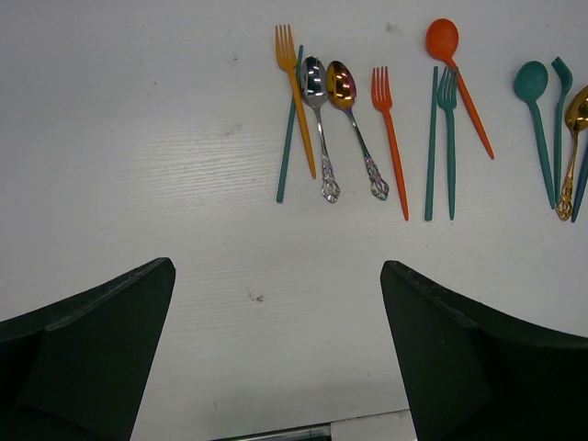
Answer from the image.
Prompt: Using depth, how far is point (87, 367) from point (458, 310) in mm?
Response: 93 millimeters.

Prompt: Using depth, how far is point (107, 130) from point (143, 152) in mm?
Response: 47 millimeters.

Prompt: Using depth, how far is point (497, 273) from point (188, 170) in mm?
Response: 365 millimeters.

